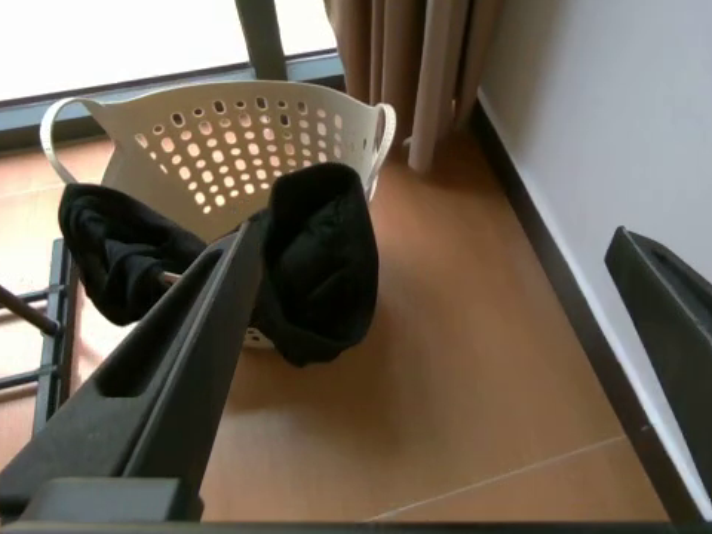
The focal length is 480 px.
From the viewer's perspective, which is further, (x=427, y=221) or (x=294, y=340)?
(x=427, y=221)

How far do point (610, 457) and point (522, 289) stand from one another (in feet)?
1.102

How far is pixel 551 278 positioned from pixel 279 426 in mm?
593

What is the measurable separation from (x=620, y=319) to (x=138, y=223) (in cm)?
76.6

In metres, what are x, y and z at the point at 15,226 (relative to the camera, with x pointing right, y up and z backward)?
(-0.699, 0.084, -1.047)

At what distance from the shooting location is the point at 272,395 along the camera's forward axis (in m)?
0.846

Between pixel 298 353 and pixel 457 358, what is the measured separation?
36.0 centimetres

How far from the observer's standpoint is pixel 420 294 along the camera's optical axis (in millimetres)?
938

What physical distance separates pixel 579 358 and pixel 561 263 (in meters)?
0.188

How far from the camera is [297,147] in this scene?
0.886 metres

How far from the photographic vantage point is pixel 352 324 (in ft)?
1.990

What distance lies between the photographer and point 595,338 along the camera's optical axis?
0.837 meters

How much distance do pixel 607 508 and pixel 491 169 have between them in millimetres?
727

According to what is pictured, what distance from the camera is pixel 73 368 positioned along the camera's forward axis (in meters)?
0.886

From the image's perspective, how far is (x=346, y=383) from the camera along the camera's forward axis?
0.852 meters

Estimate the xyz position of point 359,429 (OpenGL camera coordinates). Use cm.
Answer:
(0.8, -27.4, -80.8)

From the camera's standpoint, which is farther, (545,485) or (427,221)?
(427,221)

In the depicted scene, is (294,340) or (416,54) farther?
(416,54)

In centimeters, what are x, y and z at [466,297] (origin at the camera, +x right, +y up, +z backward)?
(21.9, -6.1, -93.1)

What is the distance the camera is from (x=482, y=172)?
43.24 inches

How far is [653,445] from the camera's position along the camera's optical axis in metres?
0.723
